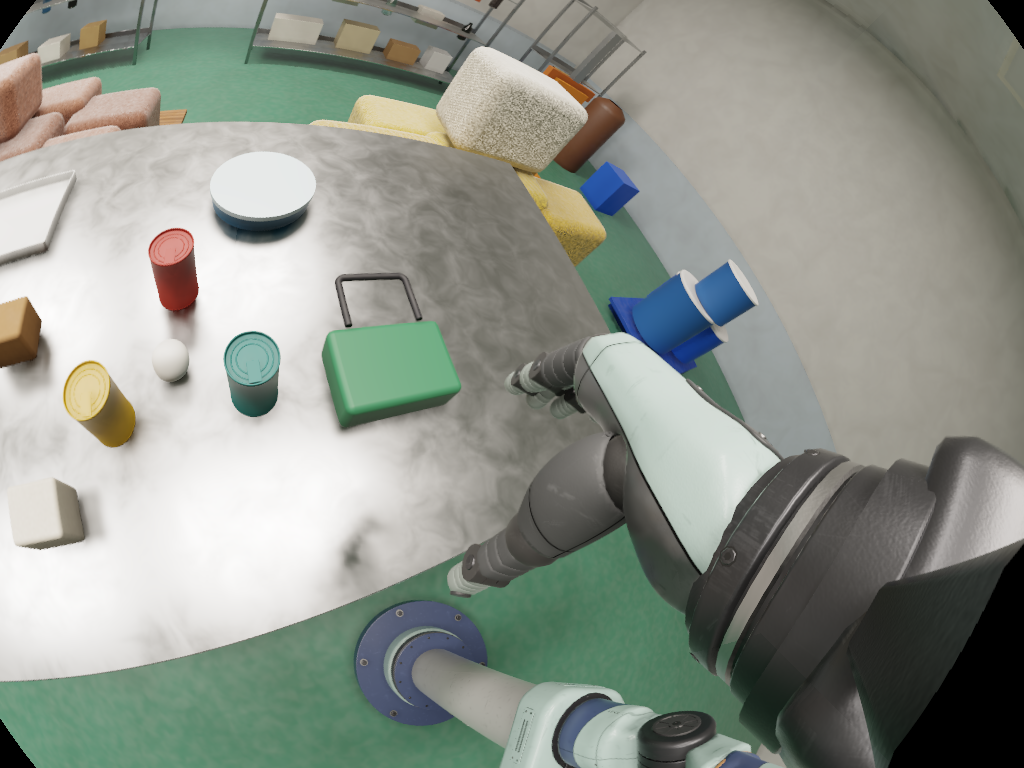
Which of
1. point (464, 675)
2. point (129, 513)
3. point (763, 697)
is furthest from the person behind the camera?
point (464, 675)

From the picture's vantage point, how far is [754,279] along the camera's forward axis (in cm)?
326.8

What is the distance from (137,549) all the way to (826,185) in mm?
4754

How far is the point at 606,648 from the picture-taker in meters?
1.41

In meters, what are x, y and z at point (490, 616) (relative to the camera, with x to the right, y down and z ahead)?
(-0.082, 0.887, 1.214)

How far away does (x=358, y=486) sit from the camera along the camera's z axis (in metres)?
0.40

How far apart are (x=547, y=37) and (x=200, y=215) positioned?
5568 mm

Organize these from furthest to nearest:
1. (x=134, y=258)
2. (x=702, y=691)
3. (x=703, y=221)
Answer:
1. (x=703, y=221)
2. (x=702, y=691)
3. (x=134, y=258)

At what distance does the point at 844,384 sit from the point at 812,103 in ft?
10.04

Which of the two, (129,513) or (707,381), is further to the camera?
(707,381)

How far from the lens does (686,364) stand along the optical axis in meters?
2.86

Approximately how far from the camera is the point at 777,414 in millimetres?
3305

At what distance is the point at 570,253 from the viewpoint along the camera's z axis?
1801 mm

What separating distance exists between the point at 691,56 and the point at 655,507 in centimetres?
550.5

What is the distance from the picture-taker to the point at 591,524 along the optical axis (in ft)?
0.32

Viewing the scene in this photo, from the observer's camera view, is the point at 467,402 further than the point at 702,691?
No

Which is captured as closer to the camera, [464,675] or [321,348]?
[321,348]

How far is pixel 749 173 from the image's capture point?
3.00m

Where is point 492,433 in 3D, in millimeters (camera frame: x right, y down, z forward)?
(-29, 73, 543)

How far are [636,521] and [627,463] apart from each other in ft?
0.05

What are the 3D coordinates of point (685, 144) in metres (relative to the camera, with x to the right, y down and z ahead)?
(2.082, -2.875, 3.433)

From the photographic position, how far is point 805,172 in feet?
8.28

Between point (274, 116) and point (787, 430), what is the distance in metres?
5.35
